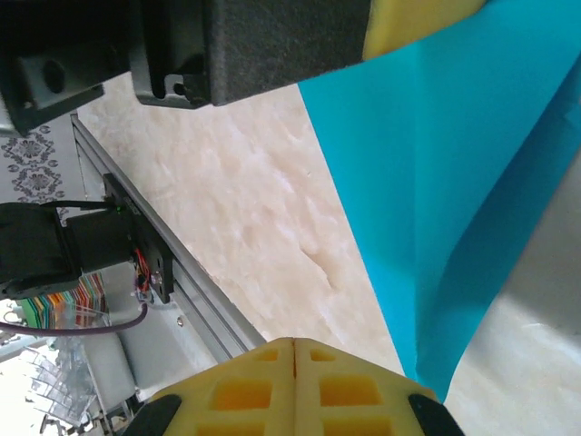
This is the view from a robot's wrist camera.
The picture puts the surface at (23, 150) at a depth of 0.572 meters.
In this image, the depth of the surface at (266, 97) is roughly 0.165 meters.
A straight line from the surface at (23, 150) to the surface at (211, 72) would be 0.652 meters long.
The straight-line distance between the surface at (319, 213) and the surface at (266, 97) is 0.059 meters.
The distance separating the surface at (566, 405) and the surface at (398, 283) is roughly 0.056 meters.
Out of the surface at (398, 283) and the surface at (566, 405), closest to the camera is the surface at (566, 405).
